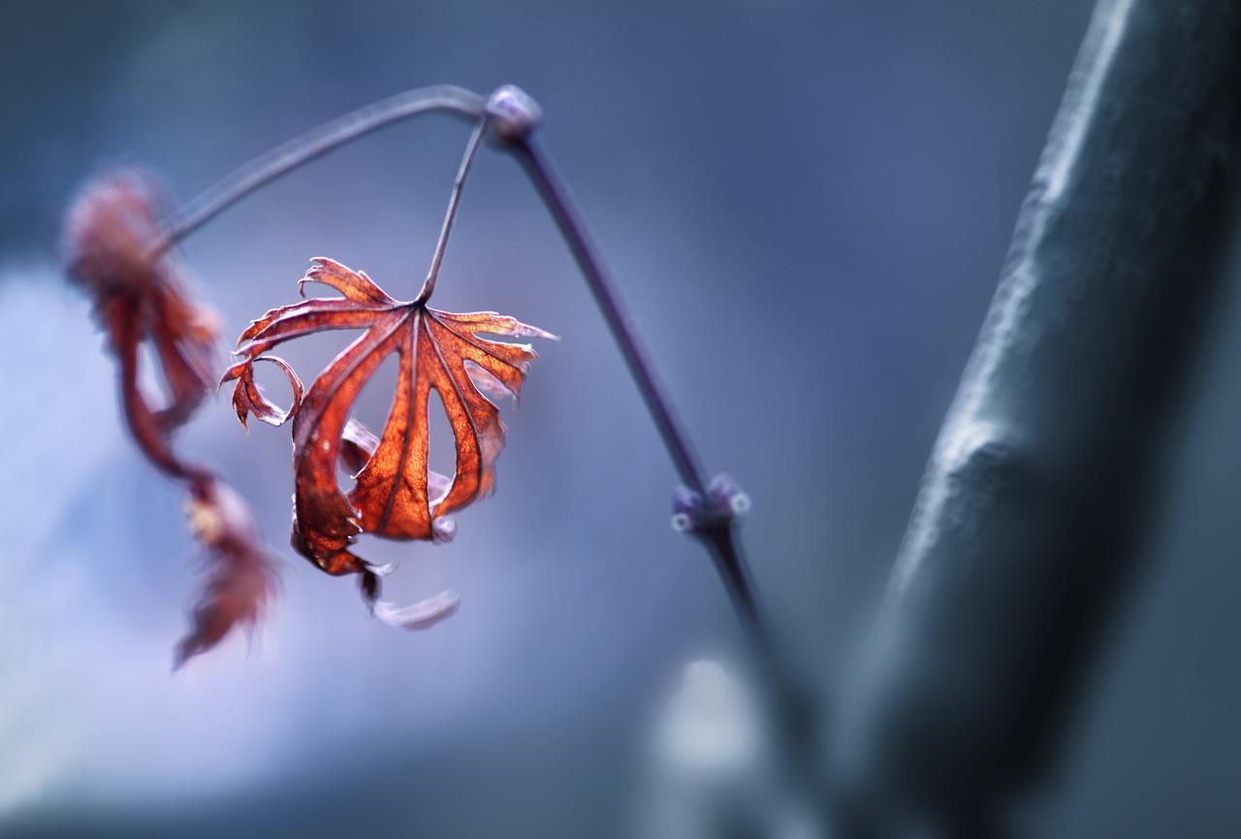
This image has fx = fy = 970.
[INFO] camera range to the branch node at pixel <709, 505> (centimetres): 12.5
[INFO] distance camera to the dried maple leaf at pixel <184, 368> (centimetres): 12.8
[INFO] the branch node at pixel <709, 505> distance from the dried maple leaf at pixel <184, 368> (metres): 0.071
